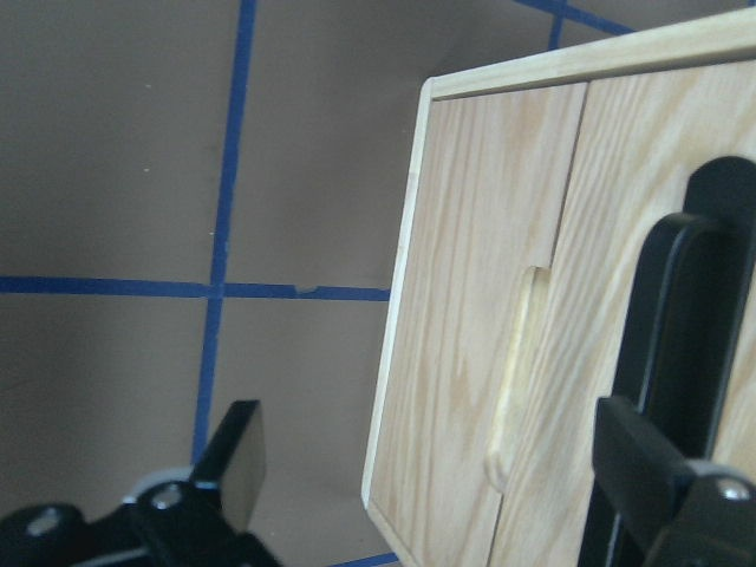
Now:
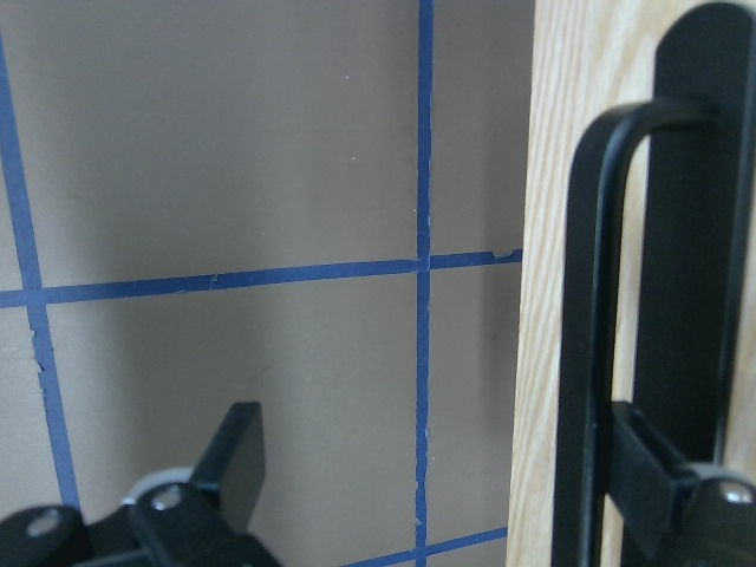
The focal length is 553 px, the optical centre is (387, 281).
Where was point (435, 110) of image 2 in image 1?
[244, 135]
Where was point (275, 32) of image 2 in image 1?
[68, 22]
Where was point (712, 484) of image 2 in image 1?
on the gripper
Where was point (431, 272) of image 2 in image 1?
[224, 299]
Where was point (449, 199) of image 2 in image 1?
[251, 227]
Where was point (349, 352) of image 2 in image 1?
[119, 375]
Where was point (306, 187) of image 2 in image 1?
[86, 190]
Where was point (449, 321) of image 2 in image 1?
[240, 353]
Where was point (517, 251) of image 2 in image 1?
[321, 289]
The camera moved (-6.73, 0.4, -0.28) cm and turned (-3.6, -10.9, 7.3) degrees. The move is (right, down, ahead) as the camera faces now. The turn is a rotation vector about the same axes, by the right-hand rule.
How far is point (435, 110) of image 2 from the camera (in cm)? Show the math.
Same point in image 1: (244, 135)
Lens distortion: small
With the camera's turn undone = (244, 135) rotated by (3.6, 10.9, -7.3) degrees = (331, 115)
Parallax in x = 331 − 435 = -104 px
Pixels from centre = 331 − 387 = -56 px
Depth = (focal length × move right − pixels from centre × move ahead) ÷ parallax = (553 × (-6.73) − (-56) × (-0.28)) ÷ (-104) = (-3721.69 − 15.68) ÷ (-104) = -3737.37 ÷ (-104) = 35.9 cm
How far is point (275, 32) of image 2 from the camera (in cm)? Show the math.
Same point in image 1: (68, 22)
Lens distortion: small
With the camera's turn undone = (68, 22) rotated by (3.6, 10.9, -7.3) degrees = (159, 38)
Parallax in x = 159 − 275 = -116 px
Pixels from centre = 159 − 387 = -228 px
Depth = (focal length × move right − pixels from centre × move ahead) ÷ parallax = (553 × (-6.73) − (-228) × (-0.28)) ÷ (-116) = (-3721.69 − 63.84) ÷ (-116) = -3785.53 ÷ (-116) = 32.6 cm
